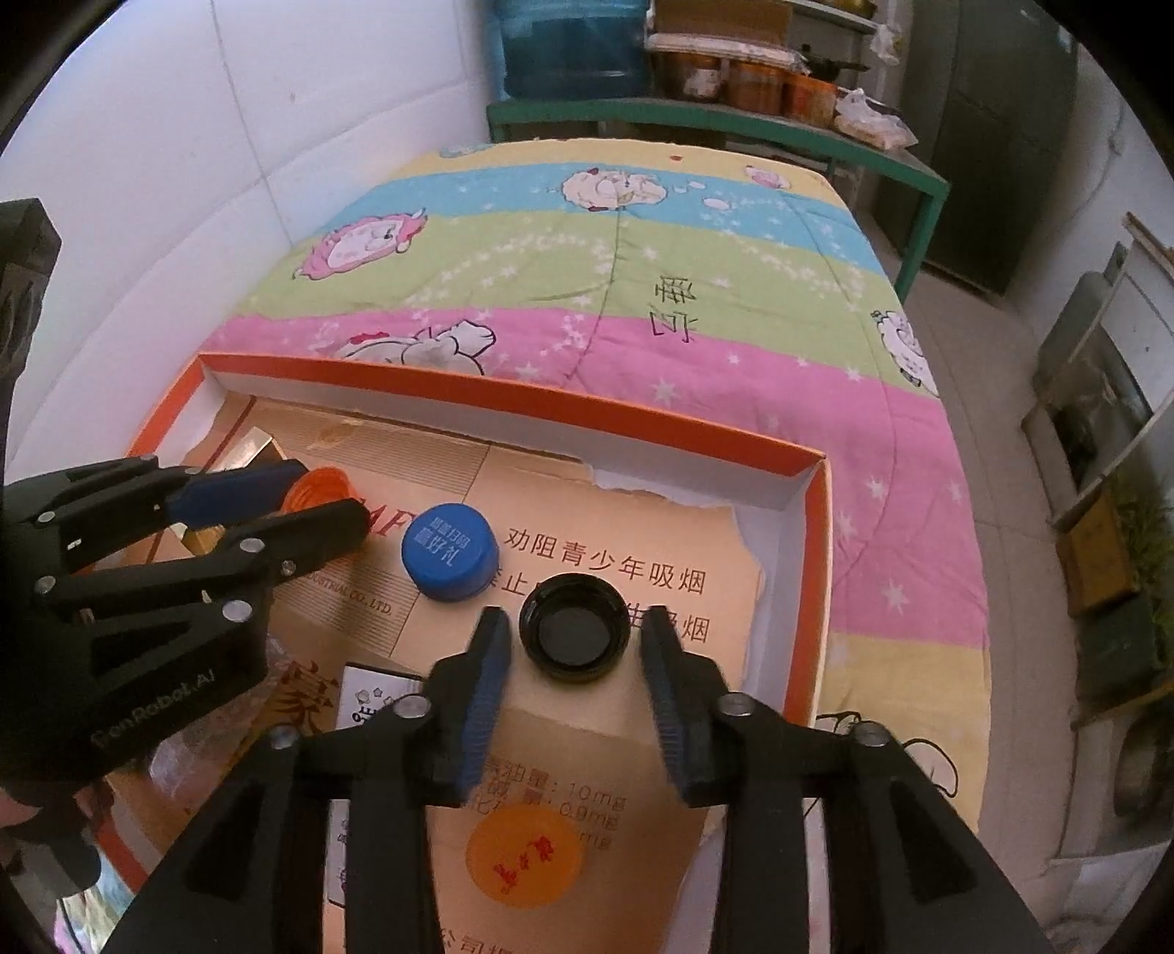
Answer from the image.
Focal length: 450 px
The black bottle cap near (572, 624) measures 0.03 m across.
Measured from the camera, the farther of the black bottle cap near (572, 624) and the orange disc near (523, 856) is the black bottle cap.
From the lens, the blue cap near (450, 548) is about 0.13 m away.
